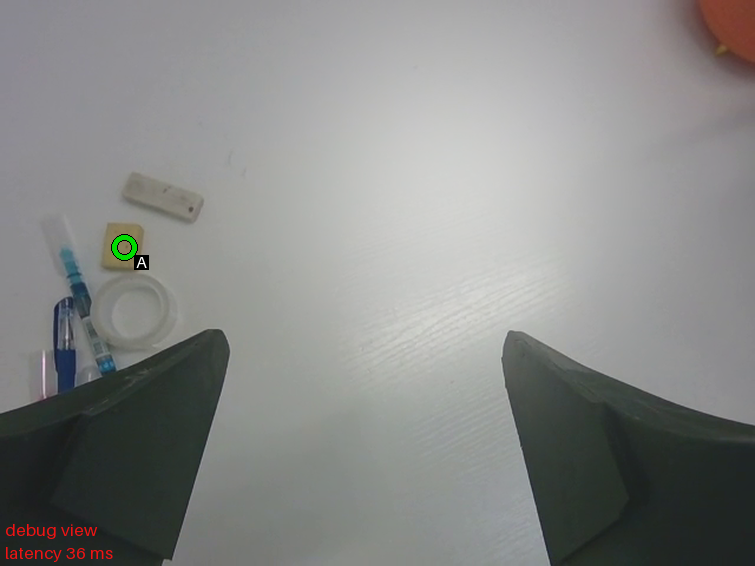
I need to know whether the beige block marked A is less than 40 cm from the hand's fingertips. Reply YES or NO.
YES
